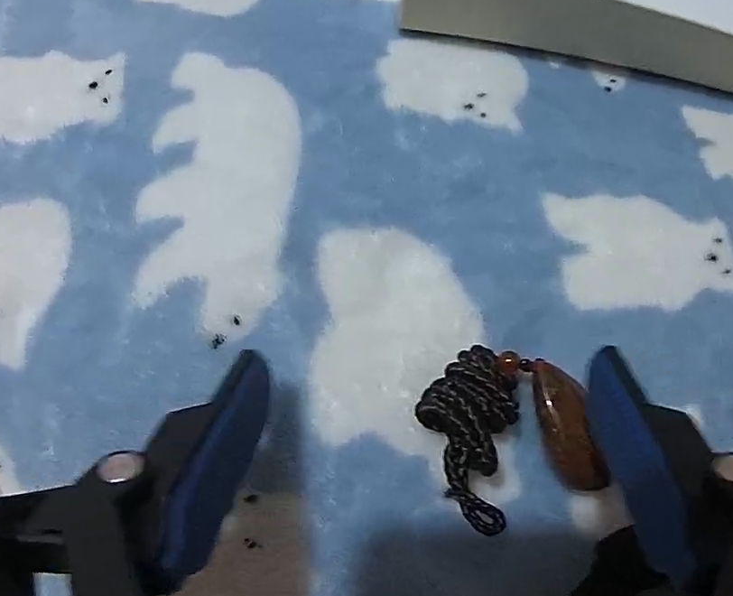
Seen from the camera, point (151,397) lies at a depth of 0.133m.
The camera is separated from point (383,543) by 0.125m.
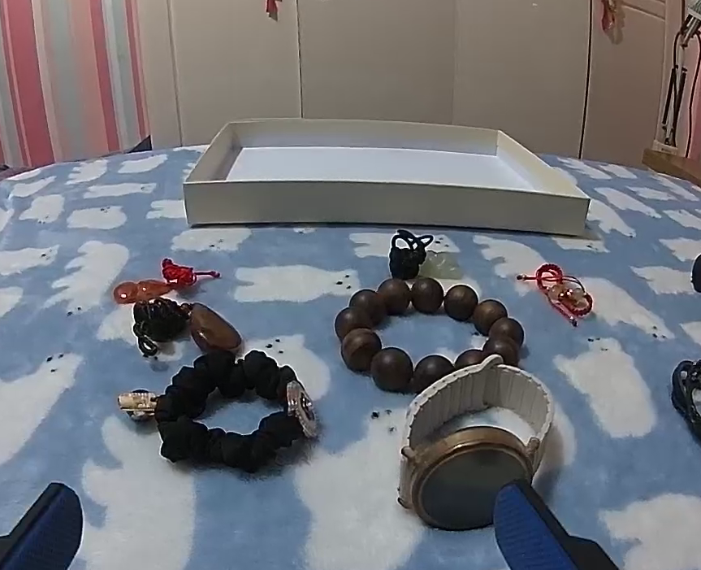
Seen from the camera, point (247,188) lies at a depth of 0.364m.
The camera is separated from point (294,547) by 0.149m.
